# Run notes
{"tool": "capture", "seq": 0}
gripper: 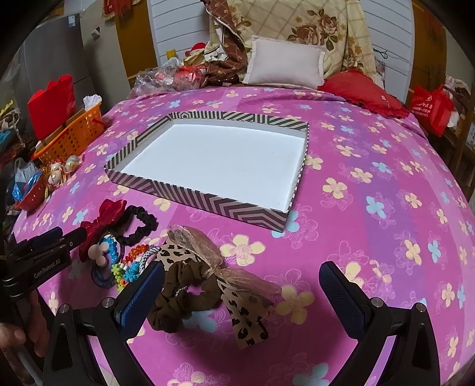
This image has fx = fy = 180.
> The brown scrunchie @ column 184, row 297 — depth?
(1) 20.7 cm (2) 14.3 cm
(2) 14.3 cm
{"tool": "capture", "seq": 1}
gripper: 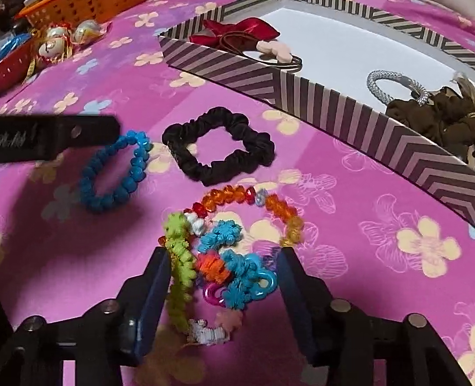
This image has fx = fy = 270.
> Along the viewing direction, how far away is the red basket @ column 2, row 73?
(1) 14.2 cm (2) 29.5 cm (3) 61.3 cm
(2) 29.5 cm
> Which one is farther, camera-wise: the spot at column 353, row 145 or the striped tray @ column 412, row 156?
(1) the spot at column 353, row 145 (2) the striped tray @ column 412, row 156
(1) the spot at column 353, row 145
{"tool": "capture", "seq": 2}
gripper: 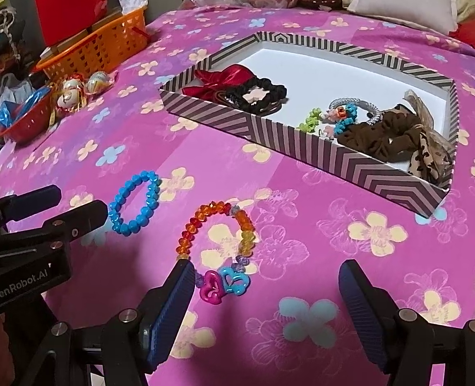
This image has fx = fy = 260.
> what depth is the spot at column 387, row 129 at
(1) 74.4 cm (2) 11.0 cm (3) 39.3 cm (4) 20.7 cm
(4) 20.7 cm
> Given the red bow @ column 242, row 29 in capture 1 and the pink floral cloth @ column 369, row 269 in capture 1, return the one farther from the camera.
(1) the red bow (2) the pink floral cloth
(1) the red bow
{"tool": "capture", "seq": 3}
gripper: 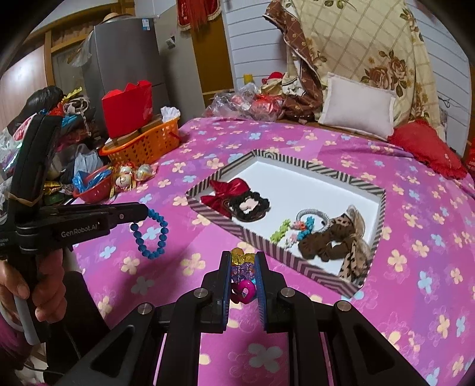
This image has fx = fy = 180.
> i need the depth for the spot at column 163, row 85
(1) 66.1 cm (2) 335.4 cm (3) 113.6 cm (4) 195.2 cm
(3) 113.6 cm
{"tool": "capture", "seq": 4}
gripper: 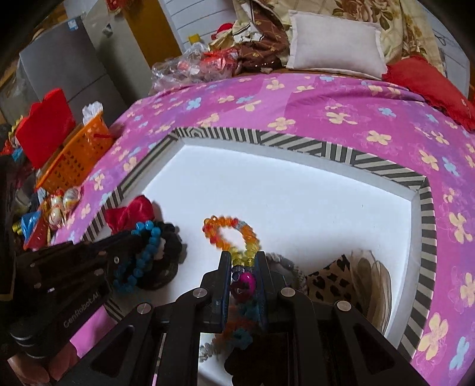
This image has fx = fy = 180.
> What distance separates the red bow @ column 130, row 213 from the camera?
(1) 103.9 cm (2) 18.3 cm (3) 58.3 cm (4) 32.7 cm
(2) 18.3 cm
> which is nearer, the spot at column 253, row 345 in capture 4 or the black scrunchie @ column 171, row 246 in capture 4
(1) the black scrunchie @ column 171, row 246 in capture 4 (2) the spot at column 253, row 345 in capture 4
(2) the spot at column 253, row 345 in capture 4
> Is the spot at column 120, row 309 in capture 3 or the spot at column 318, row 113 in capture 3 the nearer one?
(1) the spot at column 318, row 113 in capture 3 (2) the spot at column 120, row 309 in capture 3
(2) the spot at column 120, row 309 in capture 3
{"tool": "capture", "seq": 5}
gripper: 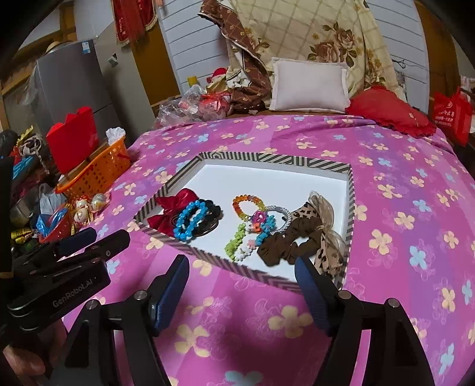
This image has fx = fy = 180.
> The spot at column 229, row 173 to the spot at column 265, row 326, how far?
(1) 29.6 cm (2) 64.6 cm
(1) 29.6 cm
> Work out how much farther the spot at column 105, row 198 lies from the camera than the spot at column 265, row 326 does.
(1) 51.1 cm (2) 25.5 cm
(2) 25.5 cm
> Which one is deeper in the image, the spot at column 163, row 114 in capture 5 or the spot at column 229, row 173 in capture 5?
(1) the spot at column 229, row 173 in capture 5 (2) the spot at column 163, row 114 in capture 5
(2) the spot at column 163, row 114 in capture 5
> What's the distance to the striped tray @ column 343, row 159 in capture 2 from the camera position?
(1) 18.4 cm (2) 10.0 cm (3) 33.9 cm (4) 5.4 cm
(1) 18.4 cm
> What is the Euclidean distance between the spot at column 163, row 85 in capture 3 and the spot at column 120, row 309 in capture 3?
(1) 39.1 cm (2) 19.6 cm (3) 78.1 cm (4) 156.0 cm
(4) 156.0 cm
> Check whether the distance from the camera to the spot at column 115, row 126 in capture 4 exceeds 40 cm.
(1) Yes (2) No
(1) Yes
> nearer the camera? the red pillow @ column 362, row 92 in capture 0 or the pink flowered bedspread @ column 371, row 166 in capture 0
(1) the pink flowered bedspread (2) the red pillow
(1) the pink flowered bedspread
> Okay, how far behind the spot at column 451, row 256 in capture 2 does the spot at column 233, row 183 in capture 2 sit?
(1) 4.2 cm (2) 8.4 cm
(2) 8.4 cm
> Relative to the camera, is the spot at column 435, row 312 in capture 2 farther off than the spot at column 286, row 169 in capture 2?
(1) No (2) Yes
(1) No
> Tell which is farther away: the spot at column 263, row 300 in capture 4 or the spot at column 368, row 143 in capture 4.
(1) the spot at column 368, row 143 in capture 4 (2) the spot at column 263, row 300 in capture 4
(1) the spot at column 368, row 143 in capture 4
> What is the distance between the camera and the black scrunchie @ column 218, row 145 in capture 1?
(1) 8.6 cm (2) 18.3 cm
(2) 18.3 cm
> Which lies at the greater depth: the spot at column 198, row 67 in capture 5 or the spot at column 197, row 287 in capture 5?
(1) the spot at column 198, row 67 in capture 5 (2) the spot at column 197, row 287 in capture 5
(1) the spot at column 198, row 67 in capture 5
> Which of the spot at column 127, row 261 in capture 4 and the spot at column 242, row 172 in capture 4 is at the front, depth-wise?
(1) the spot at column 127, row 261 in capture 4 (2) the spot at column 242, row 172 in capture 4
(1) the spot at column 127, row 261 in capture 4
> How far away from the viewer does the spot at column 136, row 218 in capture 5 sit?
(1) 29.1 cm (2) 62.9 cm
(1) 29.1 cm
